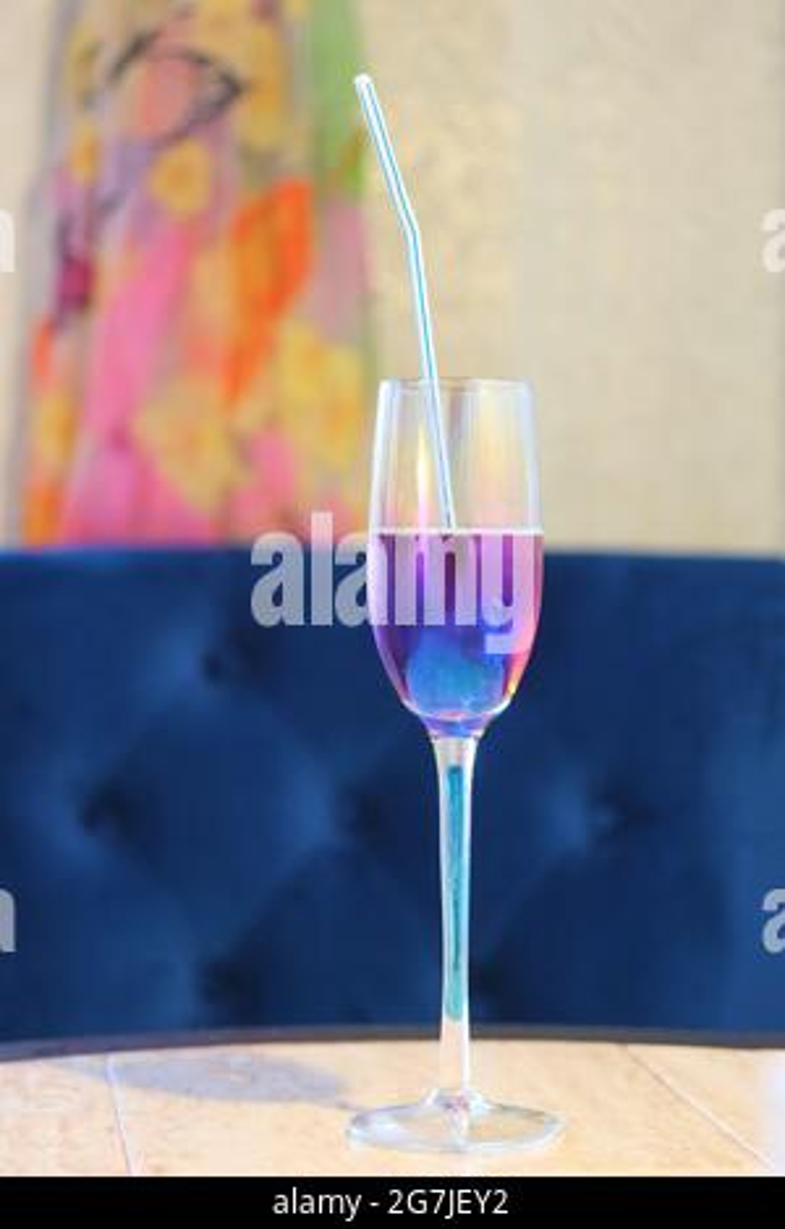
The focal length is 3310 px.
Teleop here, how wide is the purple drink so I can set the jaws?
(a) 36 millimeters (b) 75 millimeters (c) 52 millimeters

(c)

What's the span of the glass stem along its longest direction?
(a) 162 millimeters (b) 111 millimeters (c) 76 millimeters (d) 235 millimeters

(b)

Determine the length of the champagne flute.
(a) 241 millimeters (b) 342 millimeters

(a)

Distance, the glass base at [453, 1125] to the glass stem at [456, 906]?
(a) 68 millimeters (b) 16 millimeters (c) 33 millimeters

(a)

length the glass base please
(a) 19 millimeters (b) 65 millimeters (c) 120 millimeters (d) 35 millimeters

(b)

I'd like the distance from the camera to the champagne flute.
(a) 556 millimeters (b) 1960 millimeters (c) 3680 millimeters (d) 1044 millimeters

(d)

